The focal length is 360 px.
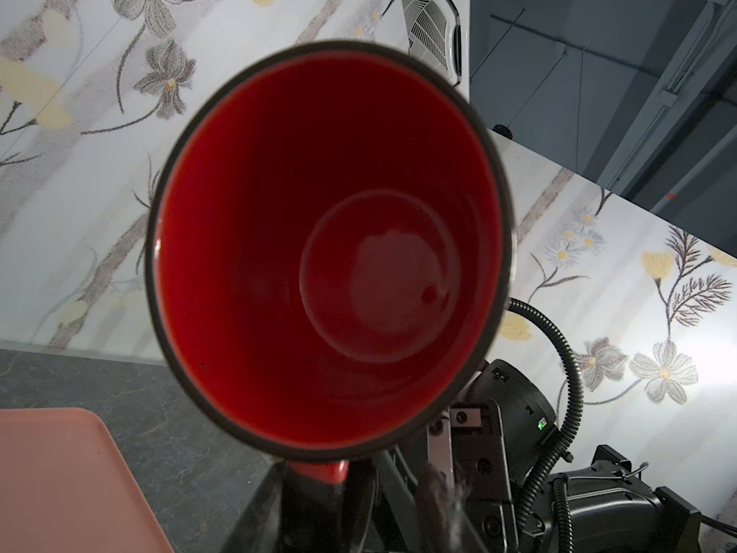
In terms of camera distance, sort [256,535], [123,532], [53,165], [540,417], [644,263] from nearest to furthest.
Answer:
[256,535]
[540,417]
[123,532]
[53,165]
[644,263]

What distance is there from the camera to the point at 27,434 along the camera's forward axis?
16.58 inches

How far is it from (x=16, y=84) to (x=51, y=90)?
1.33 inches

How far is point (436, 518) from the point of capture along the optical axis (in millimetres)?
74

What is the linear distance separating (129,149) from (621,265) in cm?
97.2

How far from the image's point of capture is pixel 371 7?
0.751 meters

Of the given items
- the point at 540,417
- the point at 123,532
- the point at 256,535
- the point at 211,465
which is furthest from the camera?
the point at 211,465

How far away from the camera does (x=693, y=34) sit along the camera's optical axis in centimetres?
192.4

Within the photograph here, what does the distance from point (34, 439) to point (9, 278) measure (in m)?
0.234

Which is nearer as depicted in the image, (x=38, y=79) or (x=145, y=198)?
(x=38, y=79)

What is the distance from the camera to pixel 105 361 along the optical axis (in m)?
0.640

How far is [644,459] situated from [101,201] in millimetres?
1048

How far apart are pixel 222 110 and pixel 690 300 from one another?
0.957m

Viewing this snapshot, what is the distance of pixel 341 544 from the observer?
3.13 inches

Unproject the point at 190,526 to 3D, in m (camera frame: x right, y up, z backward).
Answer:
(-0.254, -0.331, -0.500)

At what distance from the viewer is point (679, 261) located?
768mm

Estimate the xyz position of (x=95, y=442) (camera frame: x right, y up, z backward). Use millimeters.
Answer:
(-382, -216, -485)

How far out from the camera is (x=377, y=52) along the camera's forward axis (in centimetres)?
7.3

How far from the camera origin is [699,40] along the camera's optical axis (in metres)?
1.908

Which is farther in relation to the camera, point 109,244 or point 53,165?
point 109,244

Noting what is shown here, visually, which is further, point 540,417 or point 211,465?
point 211,465

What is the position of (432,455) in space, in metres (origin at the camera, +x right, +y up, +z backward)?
(0.029, -0.076, -0.165)

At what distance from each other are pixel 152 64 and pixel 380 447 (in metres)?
0.627
